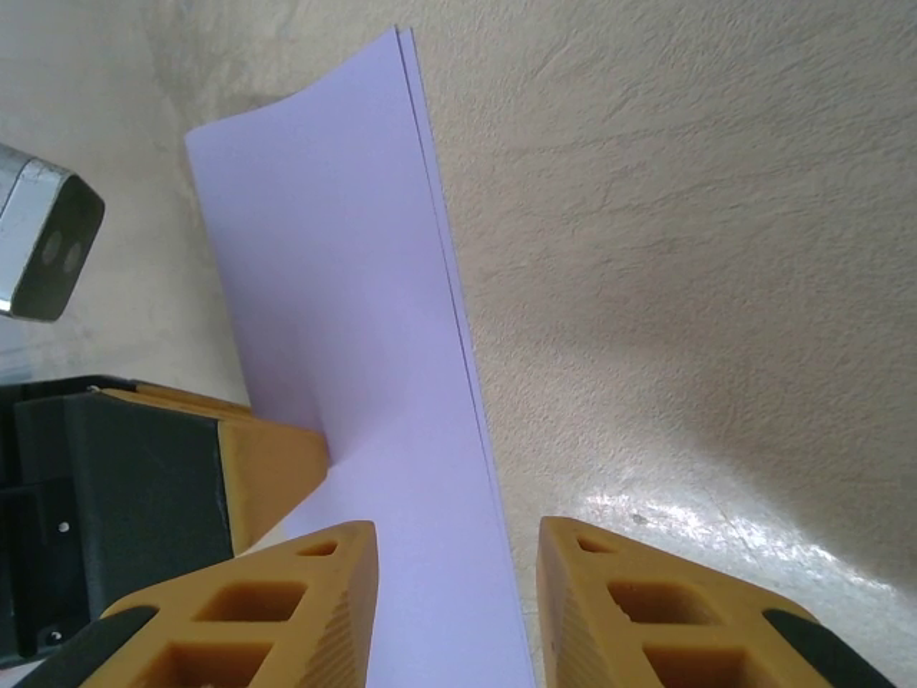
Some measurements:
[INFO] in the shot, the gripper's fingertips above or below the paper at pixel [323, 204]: below
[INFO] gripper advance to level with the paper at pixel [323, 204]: 9.4 centimetres
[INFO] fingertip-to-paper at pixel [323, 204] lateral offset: left: 4.0 centimetres
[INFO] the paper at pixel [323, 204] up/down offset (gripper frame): up: 3.4 centimetres
